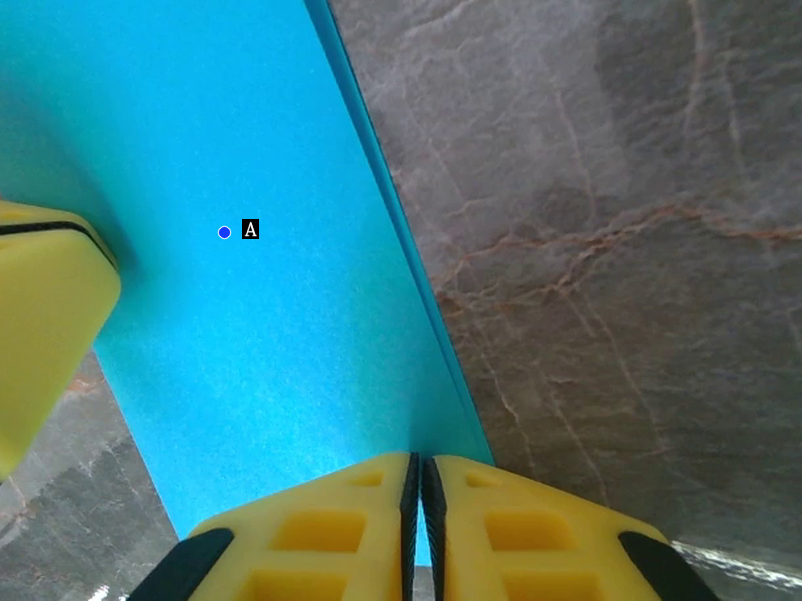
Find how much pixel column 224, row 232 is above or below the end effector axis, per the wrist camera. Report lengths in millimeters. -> 41 millimetres up
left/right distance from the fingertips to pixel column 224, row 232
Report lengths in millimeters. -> 36 millimetres to the left
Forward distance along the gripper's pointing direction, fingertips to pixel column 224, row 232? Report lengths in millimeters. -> 16 millimetres
